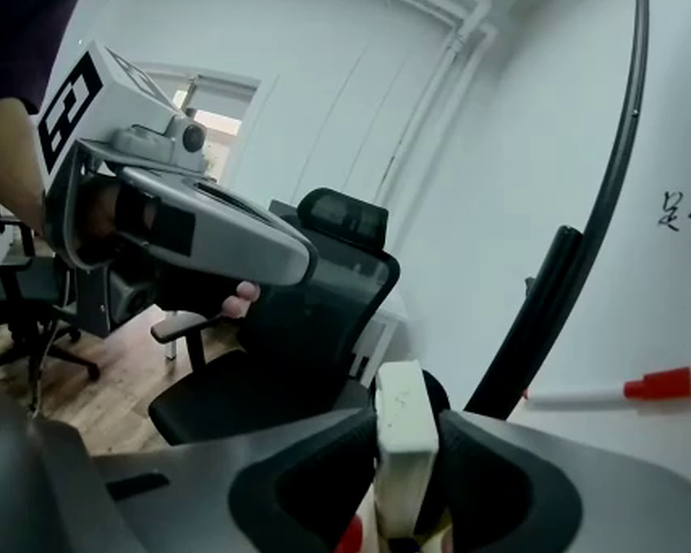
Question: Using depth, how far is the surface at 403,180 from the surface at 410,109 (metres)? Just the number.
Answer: 0.55

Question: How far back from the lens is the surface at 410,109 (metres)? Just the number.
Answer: 1.57

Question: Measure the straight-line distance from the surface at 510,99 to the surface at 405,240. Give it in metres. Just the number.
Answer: 1.20

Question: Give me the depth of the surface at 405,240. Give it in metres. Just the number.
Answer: 1.75

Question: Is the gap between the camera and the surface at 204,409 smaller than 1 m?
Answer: yep

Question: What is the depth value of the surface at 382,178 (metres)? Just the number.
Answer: 1.68

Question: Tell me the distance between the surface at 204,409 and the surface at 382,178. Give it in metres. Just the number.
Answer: 1.64

